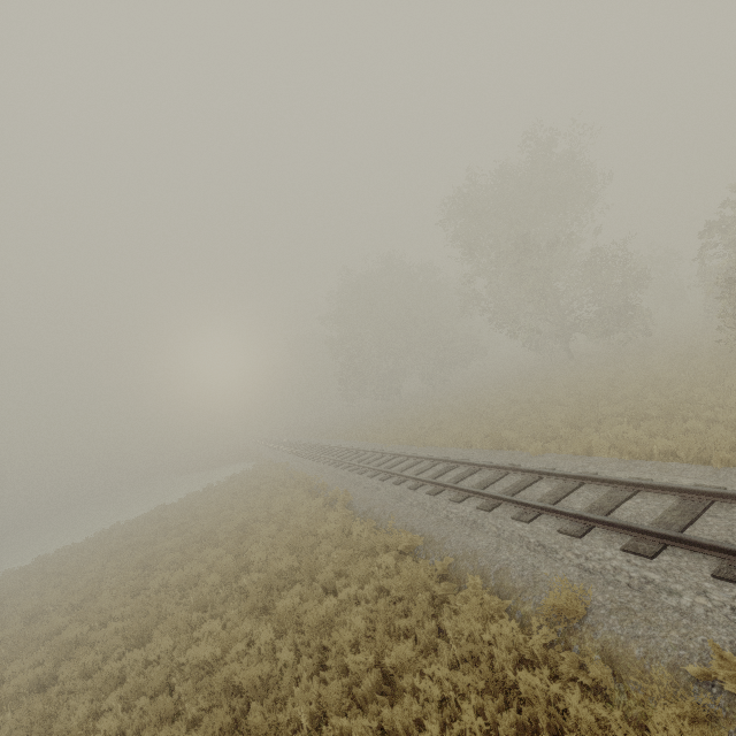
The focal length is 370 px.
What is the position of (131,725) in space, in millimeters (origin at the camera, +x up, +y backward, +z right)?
(-6747, -6953, -4465)

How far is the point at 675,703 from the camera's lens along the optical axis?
3.90 m

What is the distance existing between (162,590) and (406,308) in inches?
1313

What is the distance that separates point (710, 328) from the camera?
22.2 metres

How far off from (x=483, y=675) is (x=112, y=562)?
18.9 meters

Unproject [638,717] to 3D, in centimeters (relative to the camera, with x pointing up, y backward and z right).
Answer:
(-396, -418, 308)

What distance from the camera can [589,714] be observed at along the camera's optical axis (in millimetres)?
4055

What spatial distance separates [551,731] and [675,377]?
55.4 ft

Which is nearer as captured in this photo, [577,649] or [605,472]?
[577,649]

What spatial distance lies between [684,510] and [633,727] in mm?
3785

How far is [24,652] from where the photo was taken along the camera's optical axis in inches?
442

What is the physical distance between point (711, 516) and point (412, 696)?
18.5 ft

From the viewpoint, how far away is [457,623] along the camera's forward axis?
20.0ft

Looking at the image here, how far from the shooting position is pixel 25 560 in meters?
33.9

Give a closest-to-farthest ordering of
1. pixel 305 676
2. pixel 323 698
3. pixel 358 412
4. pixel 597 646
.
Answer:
pixel 597 646 < pixel 323 698 < pixel 305 676 < pixel 358 412

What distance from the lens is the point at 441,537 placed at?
8984mm

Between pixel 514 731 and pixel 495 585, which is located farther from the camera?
pixel 495 585

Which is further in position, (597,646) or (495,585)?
(495,585)

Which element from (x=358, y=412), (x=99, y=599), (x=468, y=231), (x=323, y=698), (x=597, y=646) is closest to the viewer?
(x=597, y=646)
